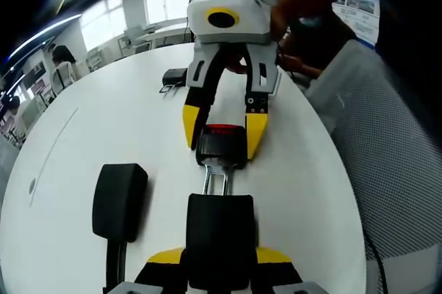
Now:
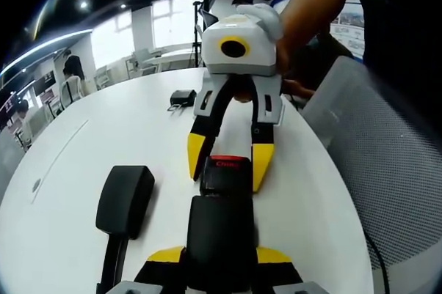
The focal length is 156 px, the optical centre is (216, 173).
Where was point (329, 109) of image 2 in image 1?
[334, 93]
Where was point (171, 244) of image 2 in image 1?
[171, 245]
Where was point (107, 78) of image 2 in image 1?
[99, 58]
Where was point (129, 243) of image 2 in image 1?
[128, 245]
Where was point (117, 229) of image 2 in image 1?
[114, 235]
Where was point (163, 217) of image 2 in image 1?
[160, 216]
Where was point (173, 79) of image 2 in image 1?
[167, 56]
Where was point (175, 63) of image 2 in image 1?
[170, 38]
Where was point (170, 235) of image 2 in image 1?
[169, 235]
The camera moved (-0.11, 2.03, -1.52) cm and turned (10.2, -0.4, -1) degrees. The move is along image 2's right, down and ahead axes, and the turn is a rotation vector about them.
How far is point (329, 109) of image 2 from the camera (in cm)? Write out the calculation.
Same point in image 1: (334, 93)
Lens distortion: too large to triangulate
Depth by eye ~ 21.9 cm
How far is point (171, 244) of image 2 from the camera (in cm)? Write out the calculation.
Same point in image 1: (171, 245)
Lens distortion: too large to triangulate
Depth by eye ~ 12.5 cm
